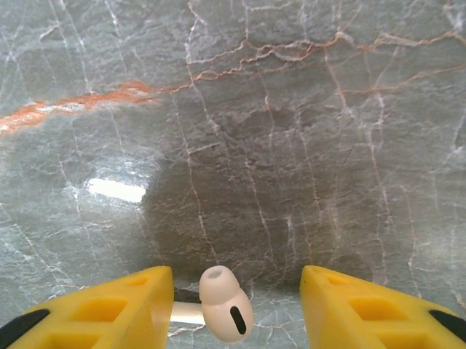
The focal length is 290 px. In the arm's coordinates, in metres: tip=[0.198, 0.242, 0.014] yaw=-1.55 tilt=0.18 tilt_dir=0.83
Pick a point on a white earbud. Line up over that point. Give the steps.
White earbud: pixel (226, 307)
Going straight down, the gripper lands at: (237, 279)
Error right in the image: about -0.001 m
Error up in the image: about -0.003 m
Image right, in the arm's axes = (cos(yaw), sin(yaw)) = (cos(-1.55), sin(-1.55)) = (0.021, -1.000)
Image up, in the arm's axes = (-sin(yaw), cos(yaw)) = (1.000, 0.021)
Move = error right * image right + error up * image up = -0.001 * (0.021, -1.000) + (-0.003) * (1.000, 0.021) = (-0.003, 0.001) m
Target = tip + move = (0.198, 0.242) + (-0.003, 0.001) = (0.195, 0.243) m
Distance to move = sqrt((-0.003)^2 + 0.001^2) = 0.003 m
Lined up already (within 0.02 m)? 0.003 < 0.02, so yes
